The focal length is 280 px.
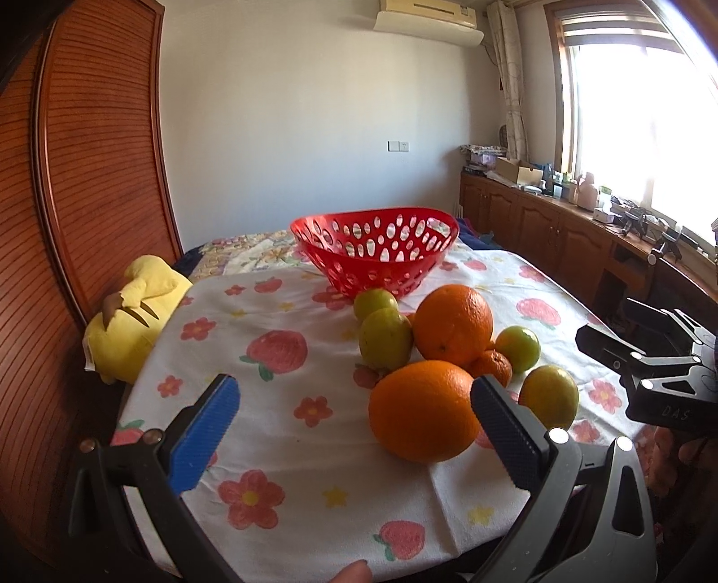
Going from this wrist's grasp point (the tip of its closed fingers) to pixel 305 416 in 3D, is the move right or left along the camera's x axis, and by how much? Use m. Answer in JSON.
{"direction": "left", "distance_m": 0.046}

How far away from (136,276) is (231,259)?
2.046 ft

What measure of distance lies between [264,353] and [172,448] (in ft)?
0.848

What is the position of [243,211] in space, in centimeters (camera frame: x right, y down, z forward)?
(-91.6, -69.8, 202.8)

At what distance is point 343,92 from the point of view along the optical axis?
1.652m

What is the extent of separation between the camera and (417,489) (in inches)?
6.67

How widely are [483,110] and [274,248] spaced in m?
2.133

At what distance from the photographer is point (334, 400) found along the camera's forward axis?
0.824 feet

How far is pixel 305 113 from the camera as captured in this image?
170.3 centimetres

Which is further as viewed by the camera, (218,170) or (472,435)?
(218,170)

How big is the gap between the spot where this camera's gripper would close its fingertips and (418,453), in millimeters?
89

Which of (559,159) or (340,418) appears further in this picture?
(559,159)

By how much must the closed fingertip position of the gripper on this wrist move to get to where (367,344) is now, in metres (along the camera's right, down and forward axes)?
(0.011, 0.010, 0.129)

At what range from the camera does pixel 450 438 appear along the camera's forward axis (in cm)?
15.3

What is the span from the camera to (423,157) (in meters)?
2.033

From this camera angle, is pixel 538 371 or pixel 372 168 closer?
pixel 538 371

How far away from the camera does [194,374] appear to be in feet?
0.893

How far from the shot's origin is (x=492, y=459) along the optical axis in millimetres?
183

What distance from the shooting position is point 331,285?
1.448 ft

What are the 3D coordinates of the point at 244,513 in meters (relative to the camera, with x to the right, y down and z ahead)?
(-0.085, 0.164, 0.148)

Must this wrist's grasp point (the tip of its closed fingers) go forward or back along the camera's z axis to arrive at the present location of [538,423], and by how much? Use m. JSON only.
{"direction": "back", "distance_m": 0.063}

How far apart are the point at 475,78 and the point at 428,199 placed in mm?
1266

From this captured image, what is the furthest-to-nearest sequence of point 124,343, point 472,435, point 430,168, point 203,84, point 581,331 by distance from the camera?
point 430,168
point 203,84
point 124,343
point 472,435
point 581,331

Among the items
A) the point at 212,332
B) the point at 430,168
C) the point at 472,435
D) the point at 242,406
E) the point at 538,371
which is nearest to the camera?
the point at 472,435

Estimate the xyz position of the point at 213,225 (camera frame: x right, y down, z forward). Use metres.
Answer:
(-1.196, -0.604, 2.030)

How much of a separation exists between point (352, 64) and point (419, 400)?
227.5 cm

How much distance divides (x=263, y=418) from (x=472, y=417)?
0.182 m
